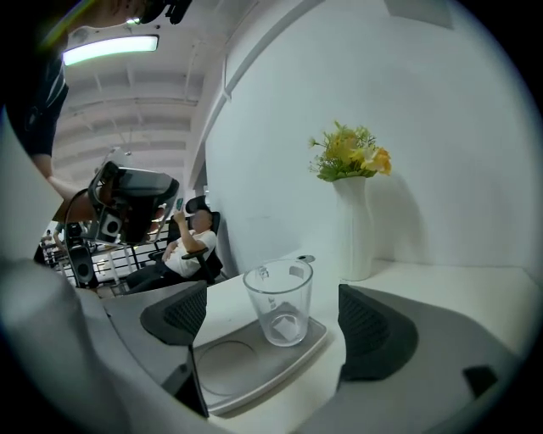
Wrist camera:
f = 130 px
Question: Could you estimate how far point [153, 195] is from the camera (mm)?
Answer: Close to 121 millimetres.

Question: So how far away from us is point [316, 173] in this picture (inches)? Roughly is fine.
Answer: Depth: 18 inches.

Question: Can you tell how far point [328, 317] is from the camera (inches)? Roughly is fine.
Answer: I'd estimate 7 inches.

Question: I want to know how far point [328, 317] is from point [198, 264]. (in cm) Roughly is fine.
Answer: About 112 centimetres apart.

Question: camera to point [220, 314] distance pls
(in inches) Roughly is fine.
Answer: It's about 8 inches away.

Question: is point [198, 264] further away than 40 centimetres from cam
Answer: Yes.

